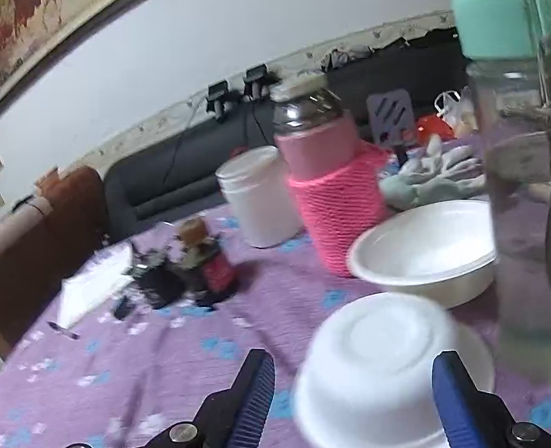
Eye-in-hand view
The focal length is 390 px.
The distance between the lens and the teal lid located at (501, 24) is 10.9 cm.
Looking at the spot at pixel (510, 194) and the spot at pixel (139, 66), what sits nearer the lens is the spot at pixel (510, 194).
The distance from the camera to the spot at pixel (229, 299) comes out to 41.5 cm.
In camera coordinates, the spot at pixel (202, 390) has a depth of 30.1 cm.
Given the spot at pixel (241, 96) and the spot at pixel (364, 152), the farther one from the lens is the spot at pixel (241, 96).
